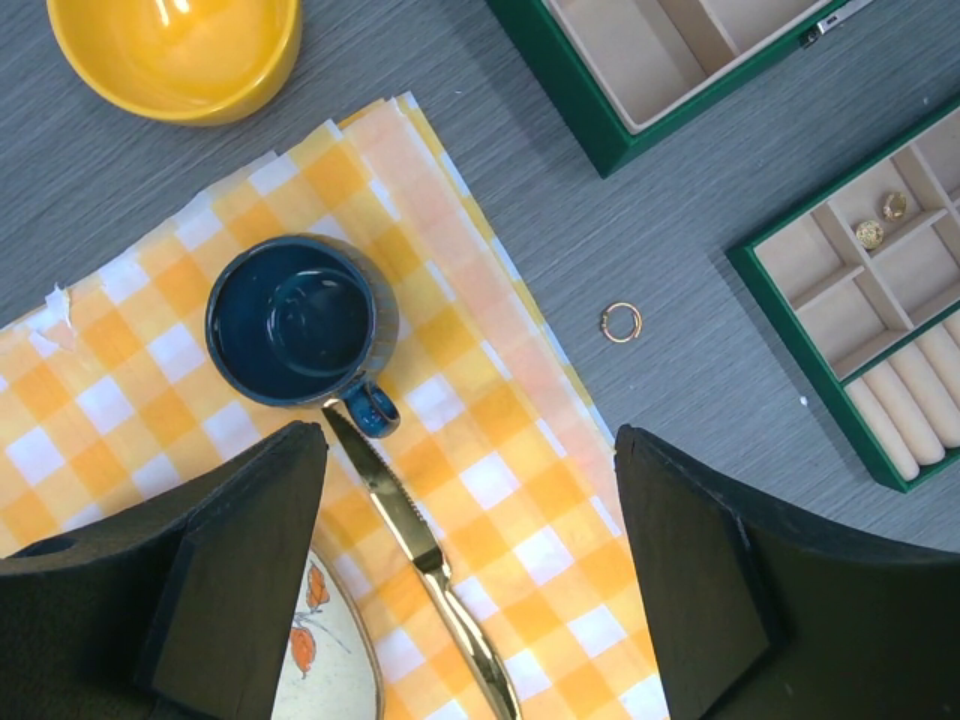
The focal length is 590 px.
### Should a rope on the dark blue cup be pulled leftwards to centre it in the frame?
no

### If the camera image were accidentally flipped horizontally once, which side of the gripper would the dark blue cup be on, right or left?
right

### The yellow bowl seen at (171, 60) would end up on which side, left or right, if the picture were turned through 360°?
left

